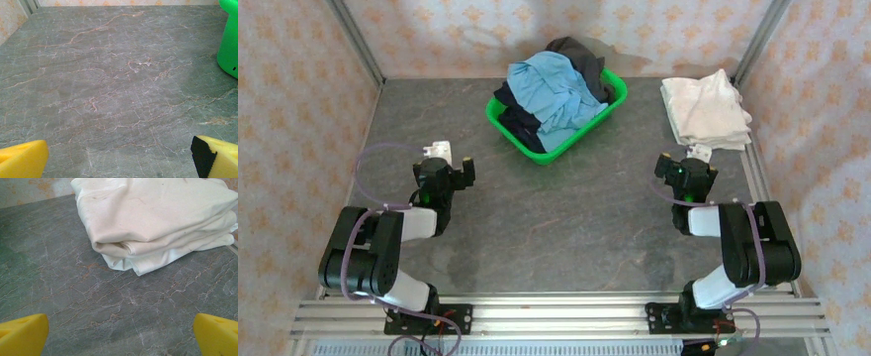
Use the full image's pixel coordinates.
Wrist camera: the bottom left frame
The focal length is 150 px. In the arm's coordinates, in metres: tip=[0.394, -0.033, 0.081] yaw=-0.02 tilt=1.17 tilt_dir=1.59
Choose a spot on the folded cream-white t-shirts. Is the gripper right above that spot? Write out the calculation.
Folded cream-white t-shirts: pixel (156, 219)
Going straight down, the gripper lands at: (126, 344)
Offset right in the image ≈ 0.046 m
Offset up in the image ≈ 0.139 m
Image right, in the arm's axes = (cos(yaw), sin(yaw)) = (cos(-0.02), sin(-0.02)) = (1.000, -0.020)
Image up, in the arm's axes = (-sin(yaw), cos(yaw)) = (0.020, 1.000)
Move = offset right × image right + offset up × image up = 0.046 × (1.000, -0.020) + 0.139 × (0.020, 1.000) = (0.049, 0.138) m
New position = tip + move = (0.394, -0.033) + (0.049, 0.138) = (0.443, 0.105) m
Length of the move = √(0.049² + 0.138²) = 0.146 m
Lined up (within 0.02 m)? 0.146 ≥ 0.02, so no
